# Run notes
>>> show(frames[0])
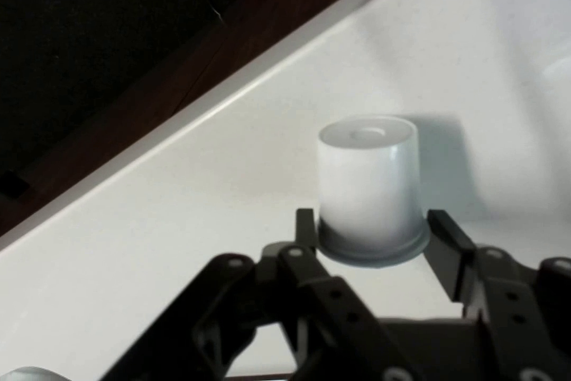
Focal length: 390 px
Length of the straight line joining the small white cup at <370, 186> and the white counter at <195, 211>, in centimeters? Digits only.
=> 10.2
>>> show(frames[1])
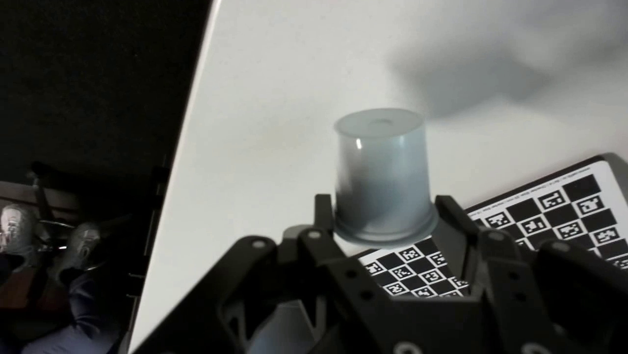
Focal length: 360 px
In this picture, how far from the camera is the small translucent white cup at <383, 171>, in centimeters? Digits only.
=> 13.8
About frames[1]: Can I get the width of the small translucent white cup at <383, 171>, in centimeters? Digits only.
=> 3.8
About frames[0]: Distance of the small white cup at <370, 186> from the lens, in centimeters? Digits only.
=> 13.9
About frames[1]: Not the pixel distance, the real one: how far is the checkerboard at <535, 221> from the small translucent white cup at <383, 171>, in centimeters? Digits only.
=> 21.4
